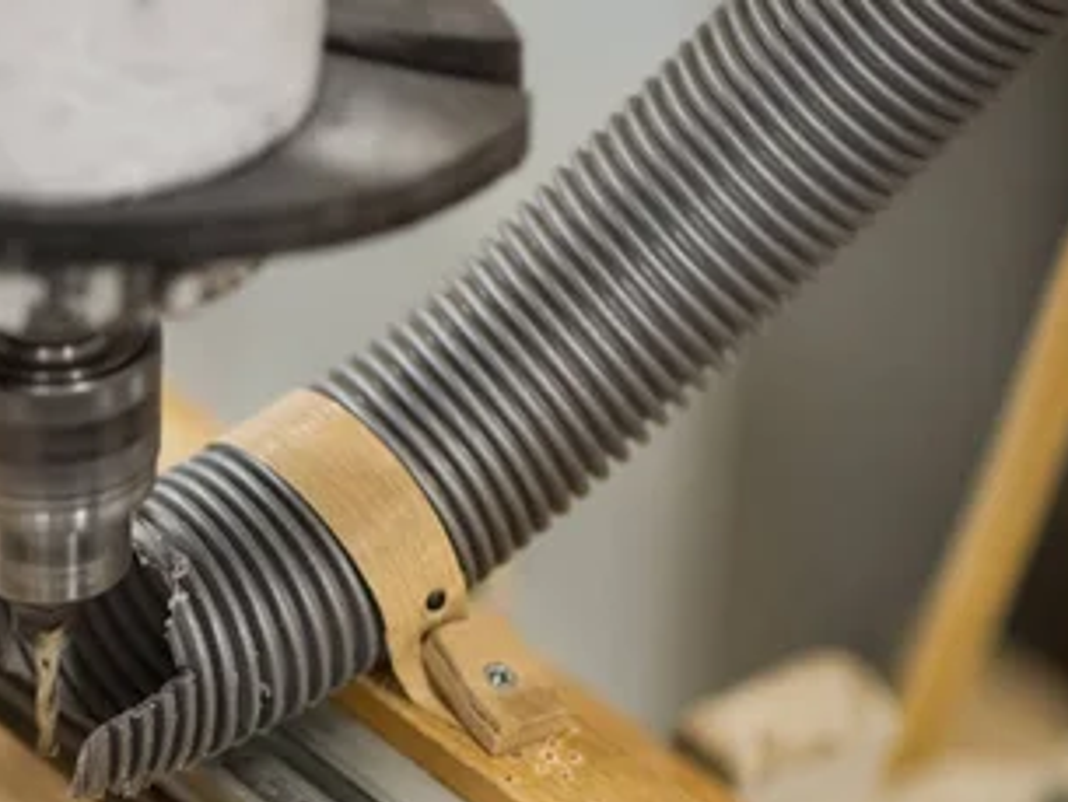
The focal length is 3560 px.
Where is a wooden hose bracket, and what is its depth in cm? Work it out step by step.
Location: (407, 572)
Endpoints: (281, 401), (530, 740)
Span in pixels = √((530 − 281)² + (740 − 401)²) = 421 px
True span ≈ 12.1 cm
Depth = focal length × true span / span in pixels = 3560 × 12.1 / 421 = 102.3 cm
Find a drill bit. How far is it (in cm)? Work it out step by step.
Location: (47, 681)
Endpoints: (47, 758), (54, 621)
Span in pixels = √((54 − 47)² + (758 − 621)²) = 137 px
True span ≈ 3.7 cm
Depth = focal length × true span / span in pixels = 3560 × 3.7 / 137 = 96.1 cm
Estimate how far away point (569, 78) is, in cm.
141.4
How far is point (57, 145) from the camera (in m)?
0.795
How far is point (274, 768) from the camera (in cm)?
102.0
